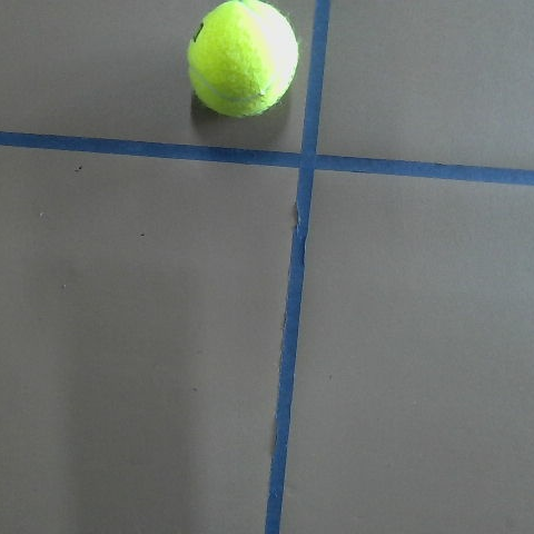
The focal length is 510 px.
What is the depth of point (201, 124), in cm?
35.7
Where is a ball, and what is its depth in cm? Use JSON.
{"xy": [244, 55], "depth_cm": 28.8}
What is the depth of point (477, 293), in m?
0.346
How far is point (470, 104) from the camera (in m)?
0.343
